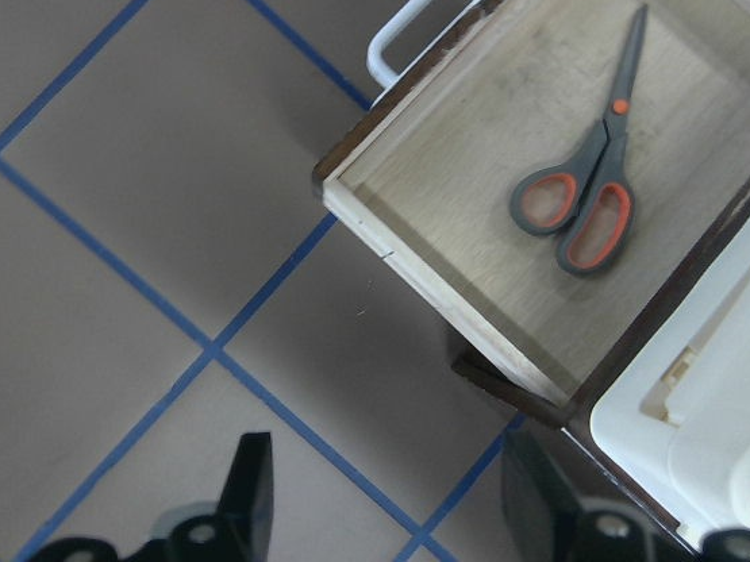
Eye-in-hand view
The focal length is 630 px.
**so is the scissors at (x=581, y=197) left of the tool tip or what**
No.

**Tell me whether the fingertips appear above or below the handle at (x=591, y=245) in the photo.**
Below.

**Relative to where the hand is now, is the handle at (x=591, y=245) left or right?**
right

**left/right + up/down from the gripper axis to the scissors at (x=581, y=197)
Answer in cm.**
16.1 right / 5.7 up

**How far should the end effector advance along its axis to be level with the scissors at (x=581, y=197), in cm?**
29.2

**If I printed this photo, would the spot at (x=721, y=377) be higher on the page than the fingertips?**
Yes.

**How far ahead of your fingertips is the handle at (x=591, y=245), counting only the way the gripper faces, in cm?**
28.5

